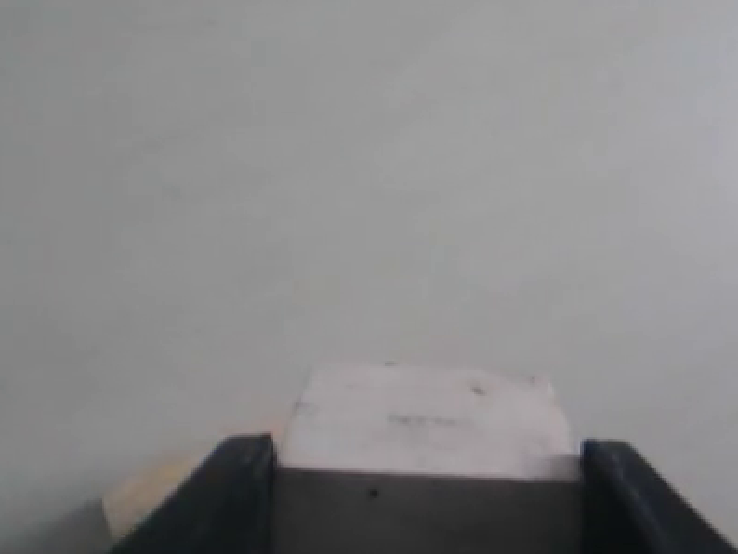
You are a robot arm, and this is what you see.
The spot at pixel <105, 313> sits 40.9 cm from the camera.
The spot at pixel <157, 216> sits 41.9 cm from the camera.
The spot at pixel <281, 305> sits 42.1 cm from the camera.
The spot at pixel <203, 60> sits 43.5 cm from the camera.
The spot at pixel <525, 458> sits 11.6 cm from the camera.
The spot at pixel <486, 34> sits 46.0 cm from the camera.
